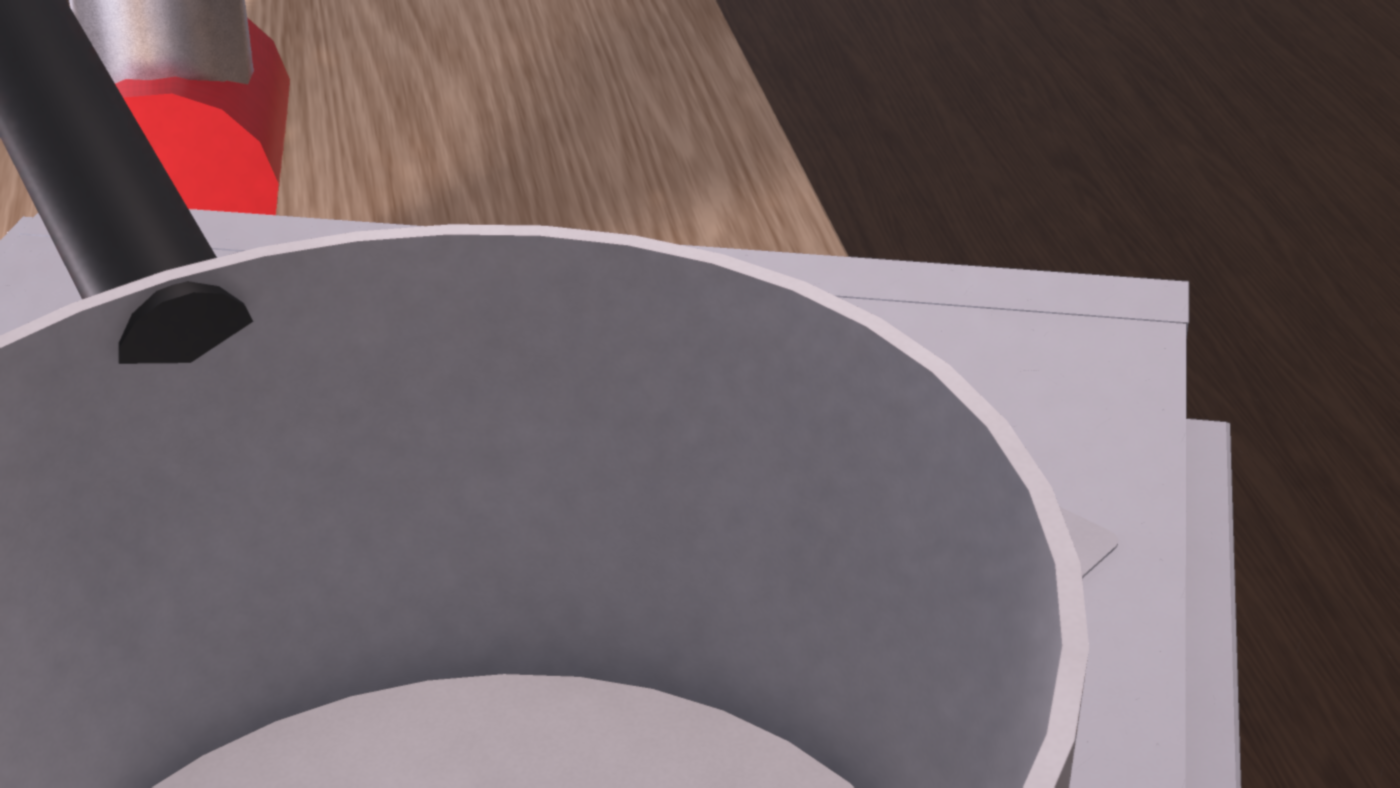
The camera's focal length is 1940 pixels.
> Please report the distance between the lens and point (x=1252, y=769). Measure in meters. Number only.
1.65
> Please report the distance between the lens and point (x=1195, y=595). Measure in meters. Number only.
0.40
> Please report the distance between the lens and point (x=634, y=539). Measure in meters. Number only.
0.33
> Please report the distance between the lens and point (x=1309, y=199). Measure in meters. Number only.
2.42
